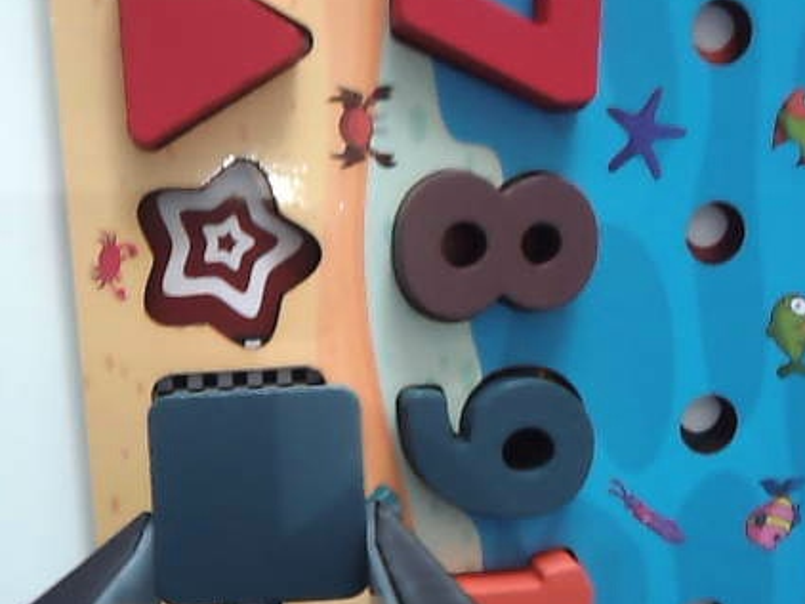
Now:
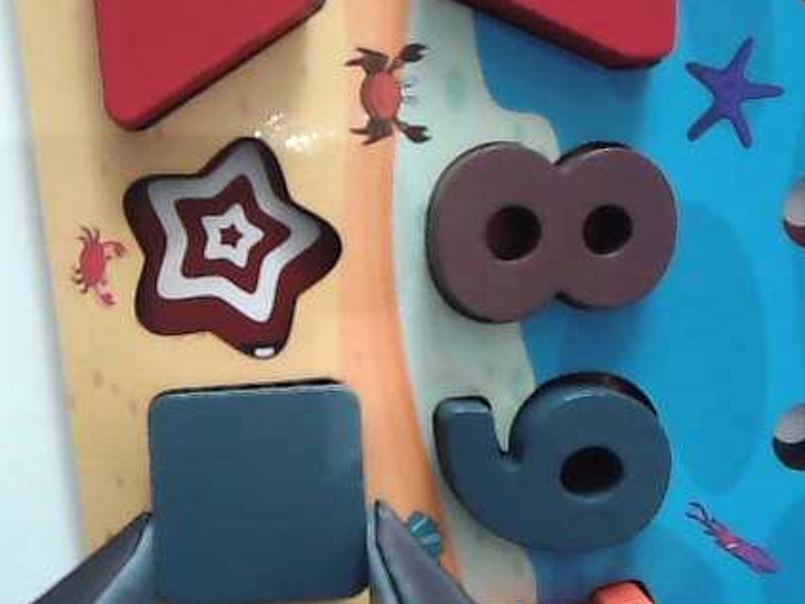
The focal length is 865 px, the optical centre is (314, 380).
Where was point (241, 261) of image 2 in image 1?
[235, 265]
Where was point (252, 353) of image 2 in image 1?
[243, 344]
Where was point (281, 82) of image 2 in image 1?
[274, 114]
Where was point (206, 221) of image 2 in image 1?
[207, 230]
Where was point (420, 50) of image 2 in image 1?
[389, 91]
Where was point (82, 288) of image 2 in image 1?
[100, 284]
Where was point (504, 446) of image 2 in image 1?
[456, 428]
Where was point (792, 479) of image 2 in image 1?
[697, 462]
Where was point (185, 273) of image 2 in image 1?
[187, 273]
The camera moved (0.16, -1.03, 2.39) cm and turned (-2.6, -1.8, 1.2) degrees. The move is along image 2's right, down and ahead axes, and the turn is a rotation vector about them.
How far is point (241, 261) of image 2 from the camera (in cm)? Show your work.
In image 1: (235, 265)
Lens distortion: small
Corrected for the turn = (235, 265) rotated by (2.6, 1.8, -1.2) degrees = (259, 227)
Shift in y = 227 − 261 = -34 px
Pixels from centre = 227 − 380 = -153 px
Depth = (focal length × move down − pixels from centre × move ahead) ÷ shift = (865 × (-1.03) − (-153) × 2.39) ÷ (-34) = (-890.95 − (-365.67)) ÷ (-34) = -525.28 ÷ (-34) = 15.4 cm
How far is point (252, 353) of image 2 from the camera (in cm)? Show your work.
In image 1: (243, 344)
Lens distortion: small
Corrected for the turn = (243, 344) rotated by (2.6, 1.8, -1.2) degrees = (269, 306)
Shift in y = 306 − 353 = -47 px
Pixels from centre = 306 − 380 = -74 px
Depth = (focal length × move down − pixels from centre × move ahead) ÷ shift = (865 × (-1.03) − (-74) × 2.39) ÷ (-47) = (-890.95 − (-176.86)) ÷ (-47) = -714.09 ÷ (-47) = 15.2 cm
